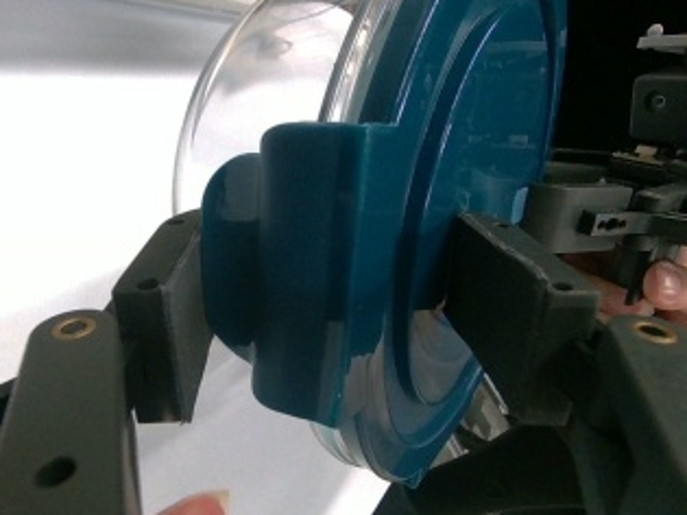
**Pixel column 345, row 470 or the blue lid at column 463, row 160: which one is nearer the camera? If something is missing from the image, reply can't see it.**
blue lid at column 463, row 160

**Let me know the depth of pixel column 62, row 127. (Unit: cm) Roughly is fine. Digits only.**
19

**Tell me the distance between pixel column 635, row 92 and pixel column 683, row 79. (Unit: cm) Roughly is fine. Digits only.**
2

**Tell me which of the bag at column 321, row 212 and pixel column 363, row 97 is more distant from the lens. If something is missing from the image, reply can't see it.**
can't see it

